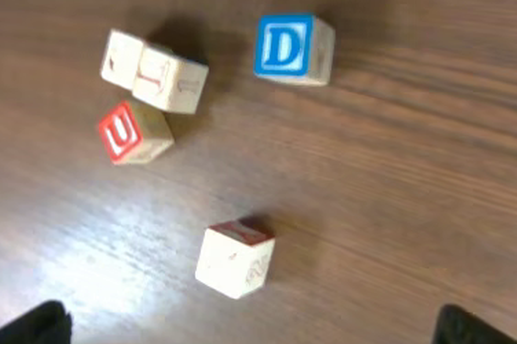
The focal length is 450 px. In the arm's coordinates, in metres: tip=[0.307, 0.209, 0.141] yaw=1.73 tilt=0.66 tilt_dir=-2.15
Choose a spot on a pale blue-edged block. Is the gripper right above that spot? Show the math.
Pale blue-edged block: at (289, 50)
Spot straight below the gripper: (398, 231)
Offset right in the picture ≈ -0.045 m
Offset up in the picture ≈ 0.089 m
Picture right, in the arm's axes = (cos(yaw), sin(yaw)) = (cos(1.73), sin(1.73)) = (-0.159, 0.987)
Picture up, in the arm's axes = (-sin(yaw), cos(yaw)) = (-0.987, -0.159)
Move = offset right × picture right + offset up × picture up = -0.045 × (-0.159, 0.987) + 0.089 × (-0.987, -0.159) = (-0.081, -0.059) m
Goal = tip + move = (0.307, 0.209) + (-0.081, -0.059) = (0.226, 0.150) m
Distance to move = √((-0.081)² + (-0.059)²) = 0.100 m
Lined up (within 0.02 m)? 0.100 ≥ 0.02, so no
